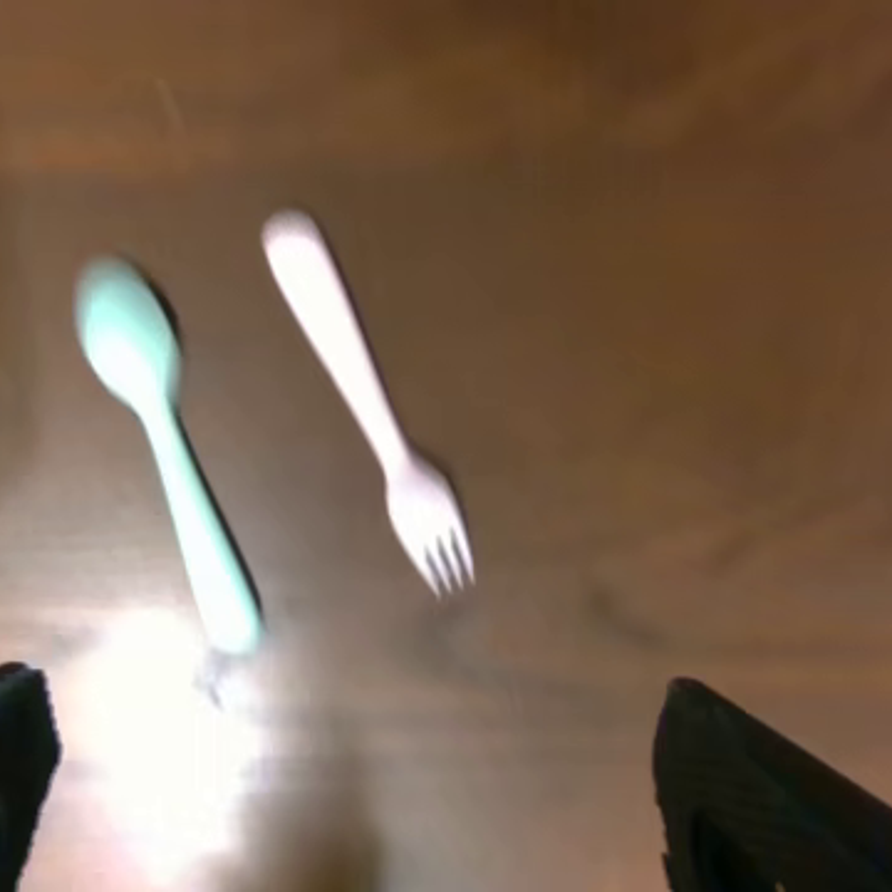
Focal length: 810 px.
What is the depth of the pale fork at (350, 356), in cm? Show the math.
Physical size ≈ 16.6 cm
Opposite edges: (282, 212), (460, 588)
Size in the image = sqrt((460 - 282)^2 + (588 - 212)^2) = 416 px
Distance = focal length * physical size / size in the image = 810 * 16.6 / 416 = 32.3 cm
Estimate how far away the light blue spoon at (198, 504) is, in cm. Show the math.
Physical size ≈ 16.2 cm
Opposite edges: (95, 262), (257, 640)
Size in the image = sqrt((257 - 95)^2 + (640 - 262)^2) = 411 px
Distance = focal length * physical size / size in the image = 810 * 16.2 / 411 = 31.9 cm
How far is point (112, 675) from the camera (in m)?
0.334
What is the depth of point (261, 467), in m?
0.319
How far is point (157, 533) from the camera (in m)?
0.323
